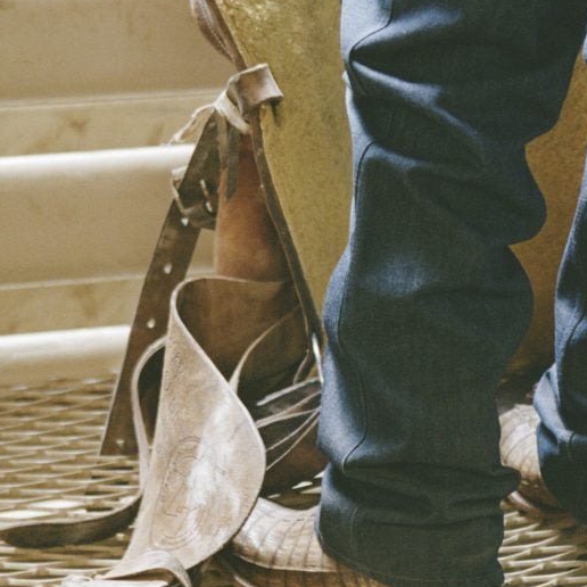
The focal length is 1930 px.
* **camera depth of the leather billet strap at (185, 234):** 57 inches
